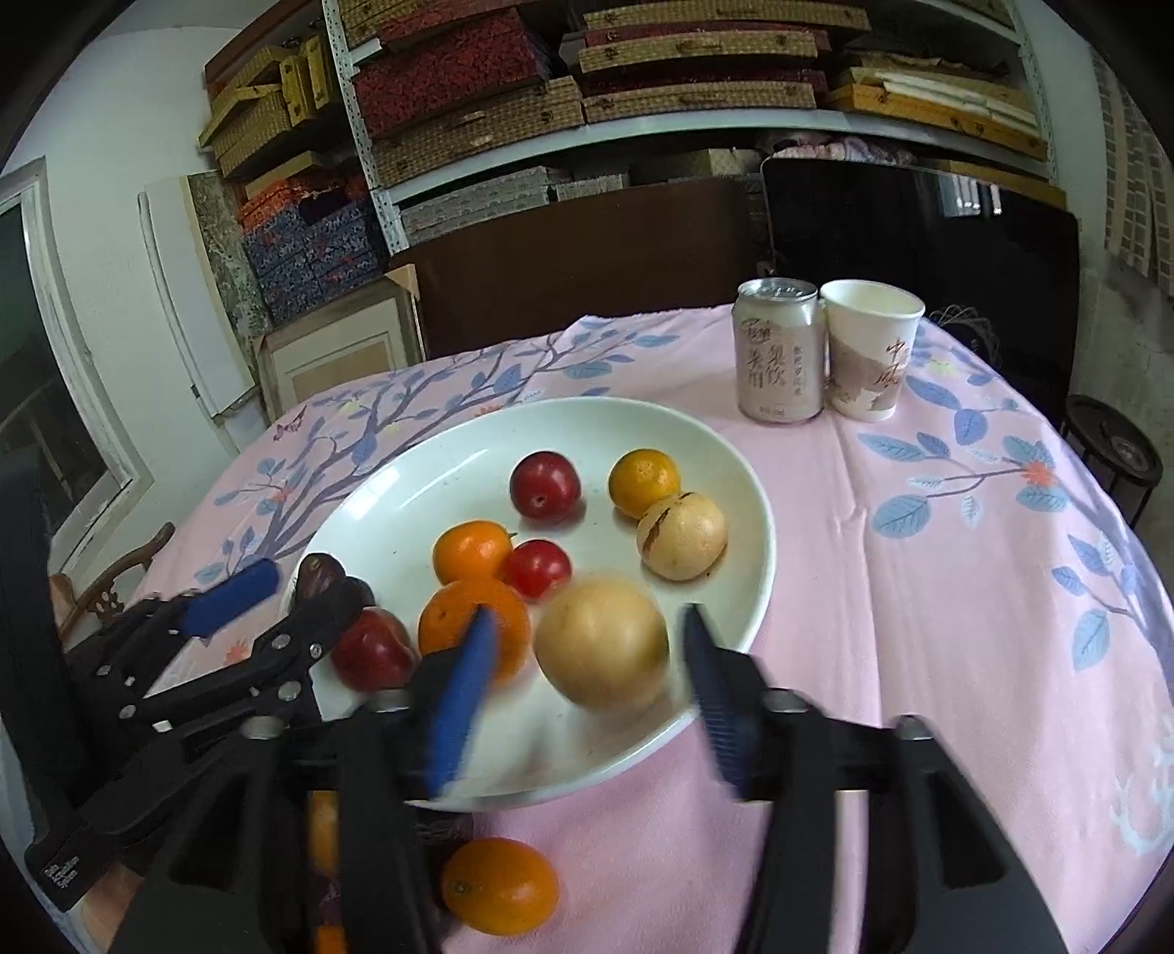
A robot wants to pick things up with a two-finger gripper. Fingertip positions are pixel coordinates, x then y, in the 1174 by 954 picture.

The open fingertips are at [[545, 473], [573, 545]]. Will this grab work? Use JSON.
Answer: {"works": true}

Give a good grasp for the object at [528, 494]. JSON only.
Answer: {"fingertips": [[504, 500], [599, 527]]}

